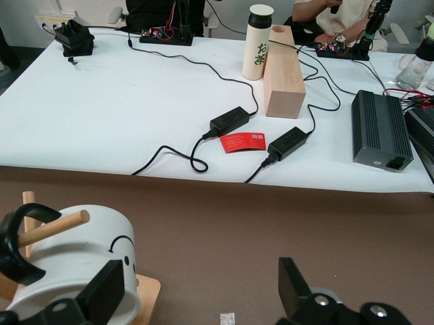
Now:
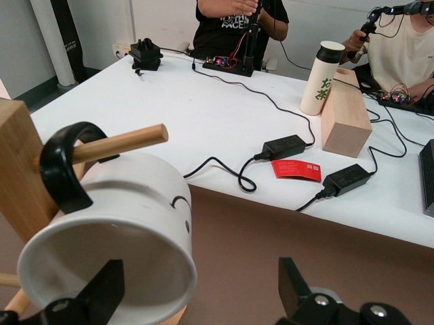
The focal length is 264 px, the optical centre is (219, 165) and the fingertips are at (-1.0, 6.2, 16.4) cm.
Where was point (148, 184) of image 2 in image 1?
[87, 240]
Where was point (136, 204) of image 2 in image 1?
[79, 264]
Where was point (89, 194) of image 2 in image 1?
[41, 265]
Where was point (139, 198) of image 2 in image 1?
[81, 257]
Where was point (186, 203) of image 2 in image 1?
[126, 239]
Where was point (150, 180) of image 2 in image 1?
[89, 235]
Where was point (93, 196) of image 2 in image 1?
[45, 265]
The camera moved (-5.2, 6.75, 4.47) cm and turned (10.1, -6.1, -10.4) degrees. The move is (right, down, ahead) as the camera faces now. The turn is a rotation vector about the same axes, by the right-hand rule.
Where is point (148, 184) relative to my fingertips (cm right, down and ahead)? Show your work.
Match in image 1: (87, 240)
Lens distortion: small
Corrected for the turn = (87, 240) rotated by (-10.1, 6.1, 10.4) degrees = (98, 264)
Parallax in y = 264 − 184 = 80 px
Pixels from centre = 264 − 165 = 99 px
Depth = (focal length × move down − pixels from centre × move ahead) / parallax = (264 × 6.75 − 99 × 4.47) / 80 = (1782 − 442.53) / 80 = 1339.47 / 80 = 16.7 cm
Right of the camera = (x − centre x) × depth / focal length = (148 − 219) × 16.7 / 264 = -4.5 cm
Down from the camera = (y − centre y) × depth / focal length = (184 − 165) × 16.7 / 264 = 1.2 cm
Offset = (right, down, depth) − fingertips = (-4.5, 1.2, 16.7) − (-1.0, 6.2, 16.4) = (-3.5, -5.0, 0.3) cm
Would closing now pinch that exact spot? no
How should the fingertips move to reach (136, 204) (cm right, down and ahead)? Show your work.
Match in image 1: (79, 264)
Lens distortion: small
Corrected for the turn = (79, 264) rotated by (-10.1, 6.1, 10.4) degrees = (84, 288)
Parallax in y = 288 − 204 = 84 px
Pixels from centre = 288 − 165 = 123 px
Depth = (focal length × move down − pixels from centre × move ahead) / parallax = (264 × 6.75 − 123 × 4.47) / 84 = (1782 − 549.81) / 84 = 1232.19 / 84 = 14.7 cm
Right of the camera = (x − centre x) × depth / focal length = (136 − 219) × 14.7 / 264 = -4.6 cm
Down from the camera = (y − centre y) × depth / focal length = (204 − 165) × 14.7 / 264 = 2.2 cm
Offset = (right, down, depth) − fingertips = (-4.6, 2.2, 14.7) − (-1.0, 6.2, 16.4) = (-3.6, -4.0, -1.7) cm
Would closing now pinch that exact spot? no
